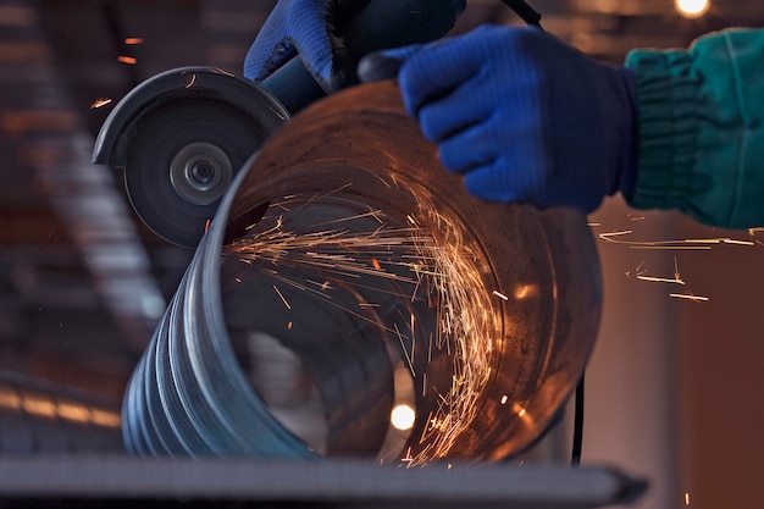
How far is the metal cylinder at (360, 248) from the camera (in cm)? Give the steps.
Endpoints: (158, 323), (601, 323)
Real span ≈ 29.7 cm
Apparent span = 601 − 158 = 443 px
Focal length ≈ 1680 px
Depth = focal length × real span / apparent span = 1680 × 29.7 / 443 = 112.6 cm
